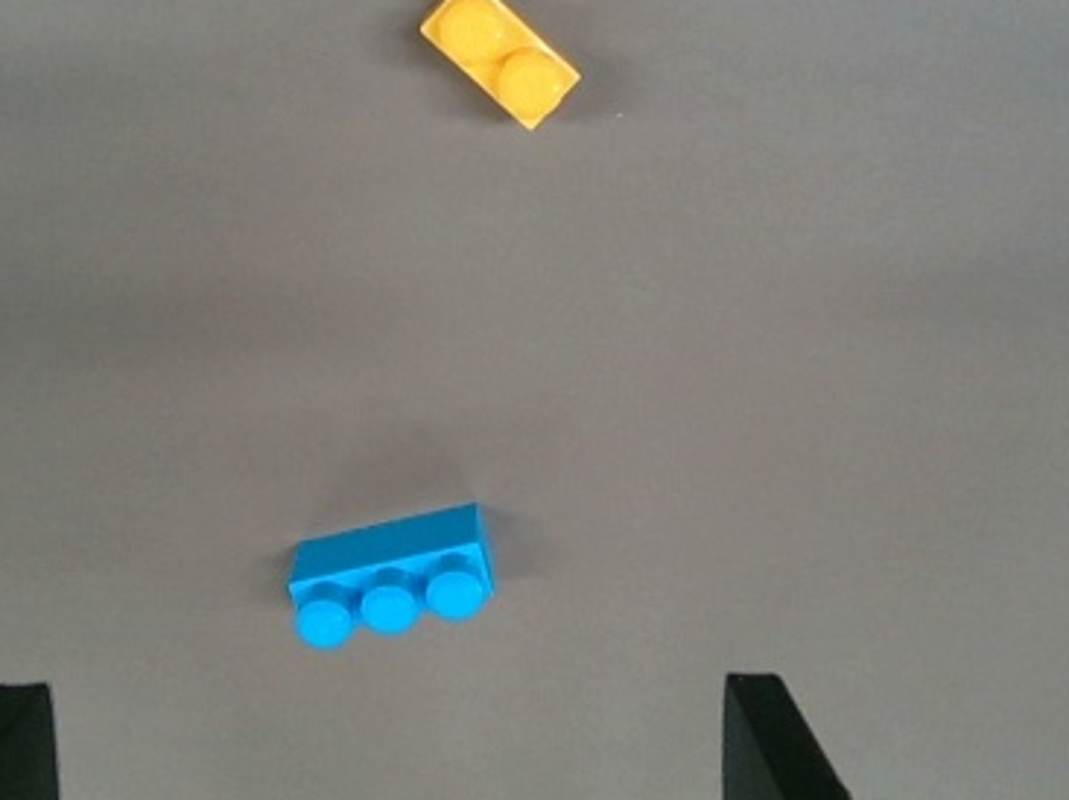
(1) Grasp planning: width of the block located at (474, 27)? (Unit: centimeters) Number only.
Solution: 3.1
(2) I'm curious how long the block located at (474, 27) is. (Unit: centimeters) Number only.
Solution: 6.2
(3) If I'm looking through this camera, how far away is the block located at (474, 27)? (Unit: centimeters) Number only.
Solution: 45.5
